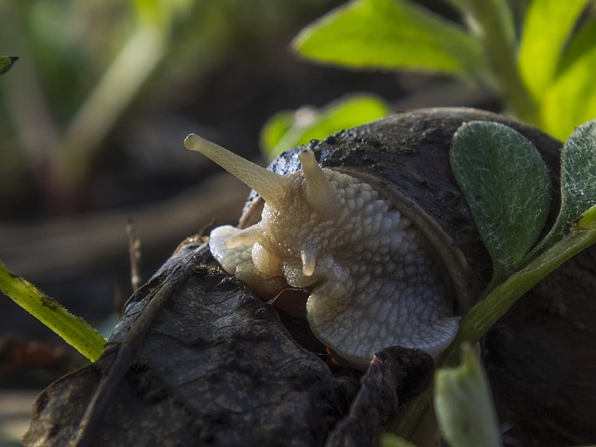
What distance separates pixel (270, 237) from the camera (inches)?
about 5.2 inches
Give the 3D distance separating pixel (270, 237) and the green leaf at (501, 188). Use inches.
about 1.0 inches
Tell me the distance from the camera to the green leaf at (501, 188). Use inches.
about 5.1 inches
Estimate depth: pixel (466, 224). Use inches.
about 5.1 inches
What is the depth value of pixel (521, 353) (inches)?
about 5.1 inches
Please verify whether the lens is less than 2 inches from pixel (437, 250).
no
